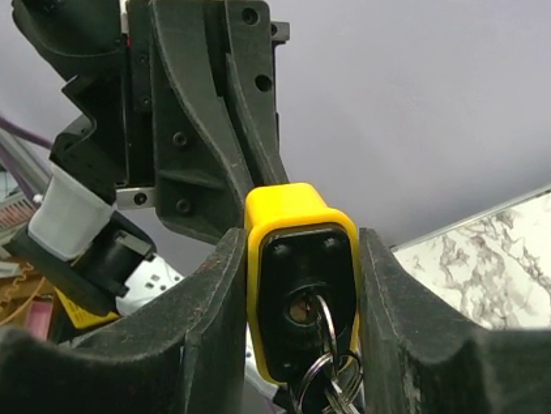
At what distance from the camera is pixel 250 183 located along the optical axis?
0.19 m

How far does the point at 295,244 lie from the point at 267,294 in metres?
0.01

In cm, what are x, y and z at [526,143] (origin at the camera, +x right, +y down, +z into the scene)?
(38.3, -9.7, 74.2)

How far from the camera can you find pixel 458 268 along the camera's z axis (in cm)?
71.4

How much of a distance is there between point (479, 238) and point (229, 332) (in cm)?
69.7

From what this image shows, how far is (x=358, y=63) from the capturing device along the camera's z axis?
65.4 cm

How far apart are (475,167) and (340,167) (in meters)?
0.21

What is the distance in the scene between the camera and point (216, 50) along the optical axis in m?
0.22

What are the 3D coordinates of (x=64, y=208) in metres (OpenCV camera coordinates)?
(-0.178, 0.000, 0.456)

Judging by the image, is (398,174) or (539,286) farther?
(398,174)

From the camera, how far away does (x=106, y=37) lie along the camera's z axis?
0.28 metres

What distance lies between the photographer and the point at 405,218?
0.81m

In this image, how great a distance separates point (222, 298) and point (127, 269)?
0.47m

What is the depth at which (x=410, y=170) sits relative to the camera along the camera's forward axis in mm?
759

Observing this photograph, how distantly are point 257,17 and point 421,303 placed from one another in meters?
0.18

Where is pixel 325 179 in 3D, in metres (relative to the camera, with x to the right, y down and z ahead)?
(0.076, -0.041, 0.761)

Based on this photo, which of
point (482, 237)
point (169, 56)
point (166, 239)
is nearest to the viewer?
point (169, 56)

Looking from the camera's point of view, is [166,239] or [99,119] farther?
[166,239]

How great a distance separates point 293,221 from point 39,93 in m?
0.62

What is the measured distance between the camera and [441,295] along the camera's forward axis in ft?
2.28

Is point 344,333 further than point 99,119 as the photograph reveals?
No

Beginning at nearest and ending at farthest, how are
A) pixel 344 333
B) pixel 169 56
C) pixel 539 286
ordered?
pixel 344 333 < pixel 169 56 < pixel 539 286

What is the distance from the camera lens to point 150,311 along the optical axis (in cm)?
9.2
